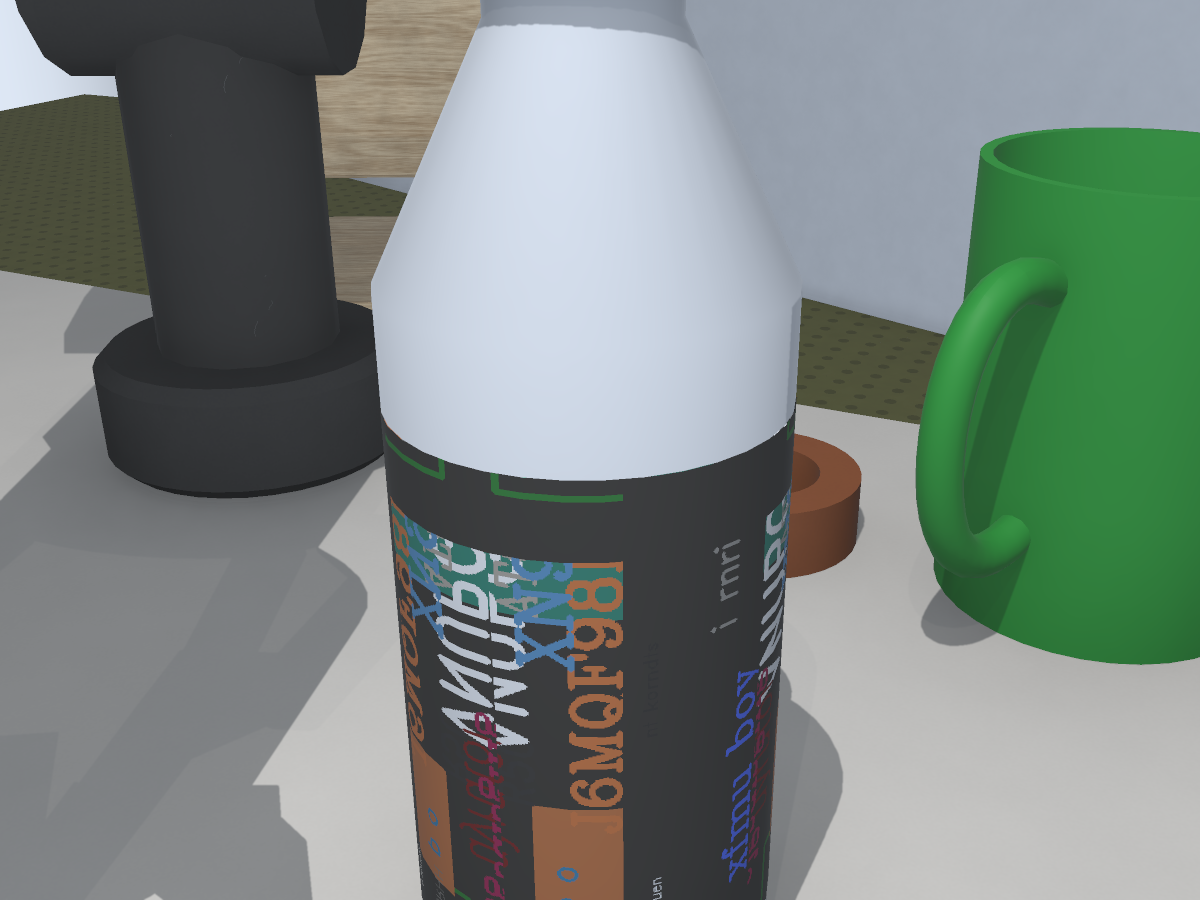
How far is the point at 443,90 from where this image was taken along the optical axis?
5.970 ft

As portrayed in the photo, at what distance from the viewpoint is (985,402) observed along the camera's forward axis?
0.302 metres

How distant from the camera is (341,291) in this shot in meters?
1.578

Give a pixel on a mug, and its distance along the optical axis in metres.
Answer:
(1074,399), 0.282 metres

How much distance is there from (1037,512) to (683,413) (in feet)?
0.547

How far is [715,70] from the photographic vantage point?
9.870ft

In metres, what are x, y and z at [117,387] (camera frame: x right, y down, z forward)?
(-0.142, -0.018, 0.380)

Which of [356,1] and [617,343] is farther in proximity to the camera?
[356,1]

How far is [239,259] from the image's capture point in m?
0.373

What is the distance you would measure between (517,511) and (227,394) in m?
0.231

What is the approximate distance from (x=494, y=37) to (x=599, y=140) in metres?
0.019

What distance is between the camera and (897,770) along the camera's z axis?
0.880ft

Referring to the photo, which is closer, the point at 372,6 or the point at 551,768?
the point at 551,768

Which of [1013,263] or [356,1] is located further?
[356,1]

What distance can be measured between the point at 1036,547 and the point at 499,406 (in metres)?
0.185

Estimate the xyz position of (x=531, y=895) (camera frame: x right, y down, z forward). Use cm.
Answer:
(-1.0, 6.5, 18.8)

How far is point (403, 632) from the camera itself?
190mm

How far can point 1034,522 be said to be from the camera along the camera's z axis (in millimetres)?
298
